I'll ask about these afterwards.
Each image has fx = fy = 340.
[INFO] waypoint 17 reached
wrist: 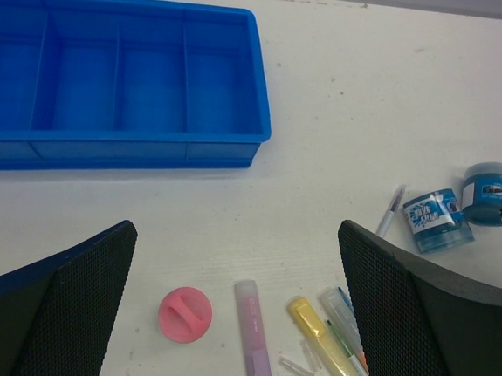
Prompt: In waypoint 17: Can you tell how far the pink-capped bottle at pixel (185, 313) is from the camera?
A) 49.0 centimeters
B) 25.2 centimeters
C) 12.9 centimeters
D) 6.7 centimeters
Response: B

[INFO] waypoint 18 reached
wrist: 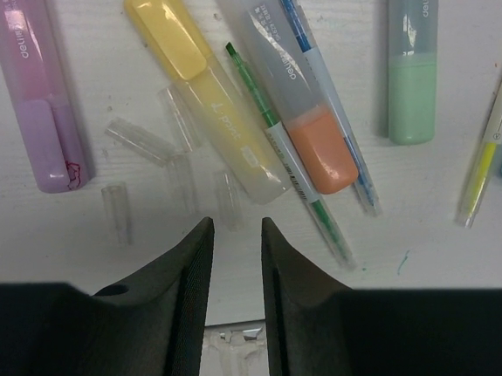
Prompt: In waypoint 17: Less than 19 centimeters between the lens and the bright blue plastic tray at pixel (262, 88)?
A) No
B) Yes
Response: A

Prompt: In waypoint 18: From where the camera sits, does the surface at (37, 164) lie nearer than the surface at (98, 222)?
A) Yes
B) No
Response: A

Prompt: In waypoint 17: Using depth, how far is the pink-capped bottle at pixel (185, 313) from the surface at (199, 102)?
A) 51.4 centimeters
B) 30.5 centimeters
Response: B

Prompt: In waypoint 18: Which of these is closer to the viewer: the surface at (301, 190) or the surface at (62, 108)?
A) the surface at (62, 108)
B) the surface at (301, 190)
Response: A

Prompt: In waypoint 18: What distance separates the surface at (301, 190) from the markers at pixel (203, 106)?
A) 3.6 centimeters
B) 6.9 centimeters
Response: B

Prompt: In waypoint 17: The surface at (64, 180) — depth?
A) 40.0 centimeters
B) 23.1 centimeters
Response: A

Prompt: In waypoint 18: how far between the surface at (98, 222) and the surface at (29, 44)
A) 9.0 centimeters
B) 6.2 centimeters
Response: A

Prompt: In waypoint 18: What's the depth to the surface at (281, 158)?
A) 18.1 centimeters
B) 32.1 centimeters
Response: A

